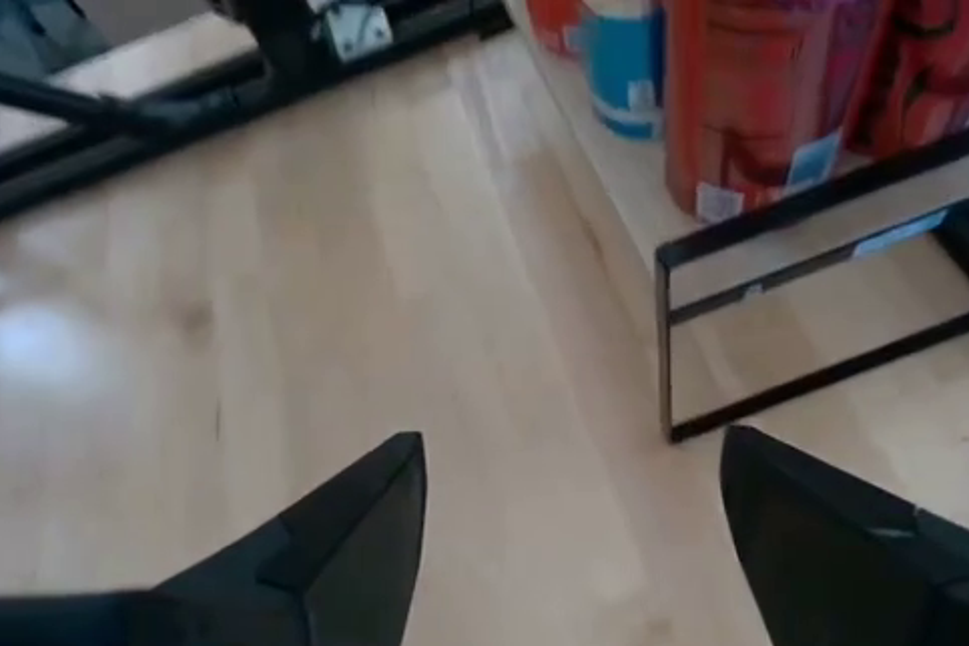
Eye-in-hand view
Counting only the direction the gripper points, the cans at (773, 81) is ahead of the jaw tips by 11 cm.
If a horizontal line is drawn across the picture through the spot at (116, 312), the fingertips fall below it.
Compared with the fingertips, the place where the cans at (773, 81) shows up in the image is higher.
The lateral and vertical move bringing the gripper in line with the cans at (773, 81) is 7 cm to the right and 6 cm up.
